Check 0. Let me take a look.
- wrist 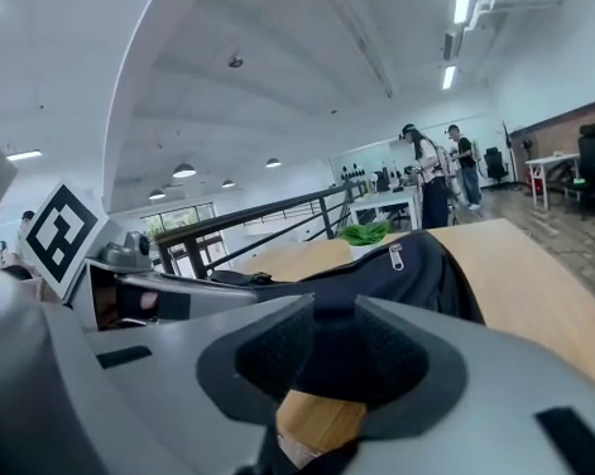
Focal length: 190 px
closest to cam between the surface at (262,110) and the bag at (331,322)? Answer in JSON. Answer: {"value": "bag at (331,322)"}
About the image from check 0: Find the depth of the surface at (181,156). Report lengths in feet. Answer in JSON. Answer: {"value_ft": 15.0}
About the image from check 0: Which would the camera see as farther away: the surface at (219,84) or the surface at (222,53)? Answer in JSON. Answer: {"value": "surface at (219,84)"}
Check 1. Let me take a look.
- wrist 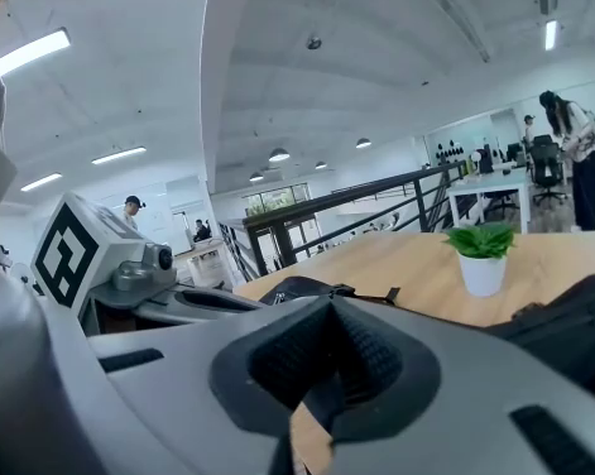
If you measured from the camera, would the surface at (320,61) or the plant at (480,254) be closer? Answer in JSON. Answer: {"value": "plant at (480,254)"}
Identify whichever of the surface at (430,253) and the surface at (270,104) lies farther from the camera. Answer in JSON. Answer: {"value": "surface at (270,104)"}
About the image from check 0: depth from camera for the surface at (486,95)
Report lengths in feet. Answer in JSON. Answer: {"value_ft": 8.0}
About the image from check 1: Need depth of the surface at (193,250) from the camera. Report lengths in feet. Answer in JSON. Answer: {"value_ft": 7.7}
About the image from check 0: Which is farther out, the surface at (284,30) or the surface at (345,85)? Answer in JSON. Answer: {"value": "surface at (345,85)"}
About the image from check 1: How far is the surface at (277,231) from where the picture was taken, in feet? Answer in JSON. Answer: {"value_ft": 3.3}
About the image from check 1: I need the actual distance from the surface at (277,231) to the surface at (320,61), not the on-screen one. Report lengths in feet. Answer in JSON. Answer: {"value_ft": 11.8}
